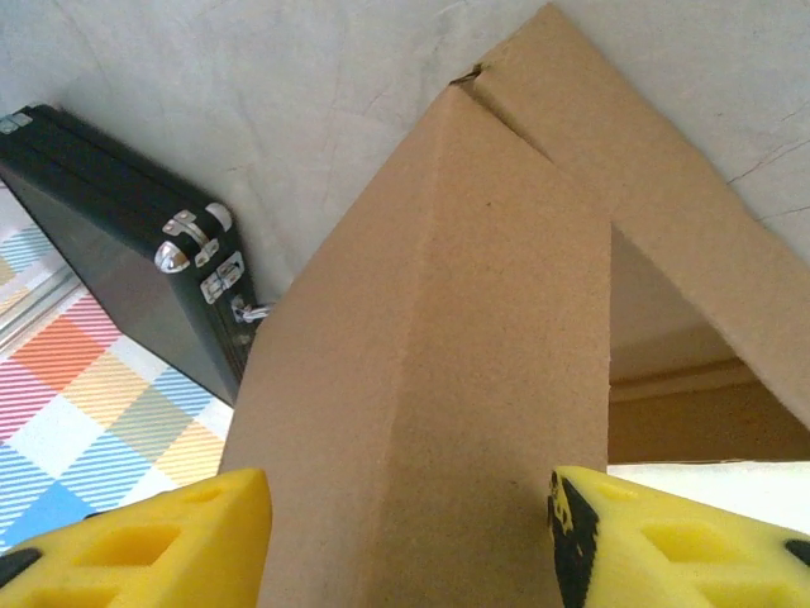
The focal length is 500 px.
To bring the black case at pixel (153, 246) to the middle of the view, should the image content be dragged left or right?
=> right
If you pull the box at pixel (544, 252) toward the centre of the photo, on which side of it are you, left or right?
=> left
